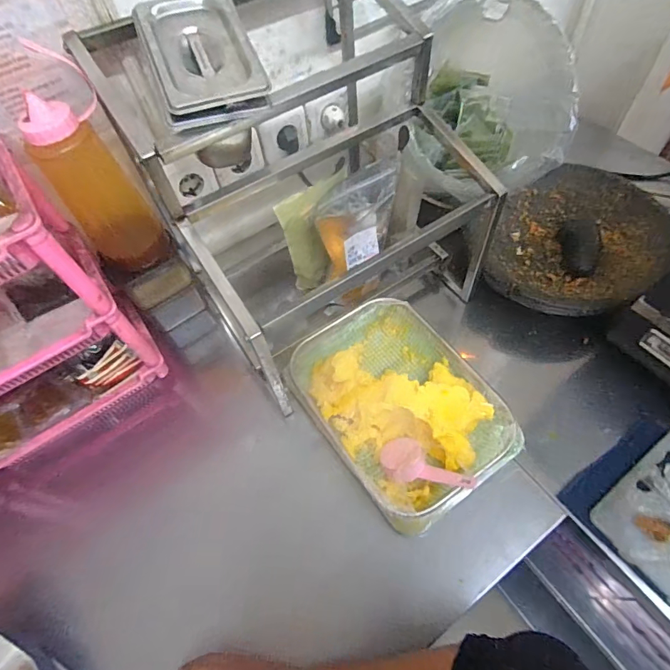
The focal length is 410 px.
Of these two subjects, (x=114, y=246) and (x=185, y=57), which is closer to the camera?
(x=185, y=57)

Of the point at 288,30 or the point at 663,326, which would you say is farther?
the point at 288,30

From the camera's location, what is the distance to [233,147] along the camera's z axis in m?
0.497

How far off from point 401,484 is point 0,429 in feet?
1.893

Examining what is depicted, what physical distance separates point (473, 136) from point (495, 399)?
44.3 centimetres

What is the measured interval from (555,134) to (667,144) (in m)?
0.809

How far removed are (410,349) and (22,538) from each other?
0.761 m

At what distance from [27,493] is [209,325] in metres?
0.448

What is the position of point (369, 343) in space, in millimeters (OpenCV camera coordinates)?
(55, 17, 659)

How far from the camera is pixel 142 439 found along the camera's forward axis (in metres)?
0.815

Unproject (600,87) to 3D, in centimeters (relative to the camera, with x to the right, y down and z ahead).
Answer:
(57.5, -52.9, 92.4)

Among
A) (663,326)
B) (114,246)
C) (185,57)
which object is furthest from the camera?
(114,246)

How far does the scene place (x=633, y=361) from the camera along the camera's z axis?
59.2cm

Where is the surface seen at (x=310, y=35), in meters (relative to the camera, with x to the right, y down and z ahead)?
(-0.036, -0.440, 0.639)

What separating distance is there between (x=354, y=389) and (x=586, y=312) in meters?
0.359

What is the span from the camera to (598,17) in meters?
0.881

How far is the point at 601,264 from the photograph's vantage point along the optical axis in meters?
0.648

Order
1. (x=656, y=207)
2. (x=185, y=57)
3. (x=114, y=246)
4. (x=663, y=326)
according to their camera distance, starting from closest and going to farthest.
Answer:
(x=185, y=57)
(x=663, y=326)
(x=114, y=246)
(x=656, y=207)

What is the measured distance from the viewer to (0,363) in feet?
1.769

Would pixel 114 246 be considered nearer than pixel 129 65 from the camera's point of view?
No

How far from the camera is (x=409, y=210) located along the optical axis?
0.626m

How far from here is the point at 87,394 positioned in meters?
0.617

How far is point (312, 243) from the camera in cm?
62.7
